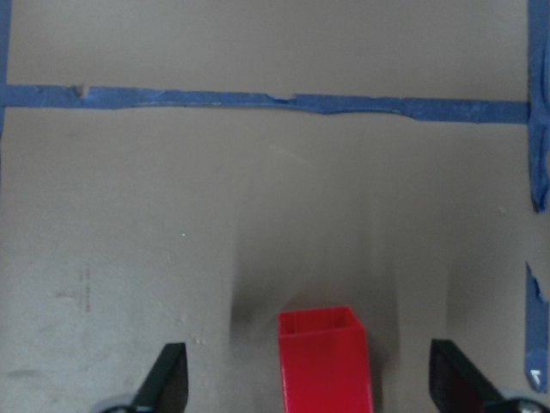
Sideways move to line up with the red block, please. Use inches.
Right: 0.2 in
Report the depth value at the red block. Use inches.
About 5.5 in
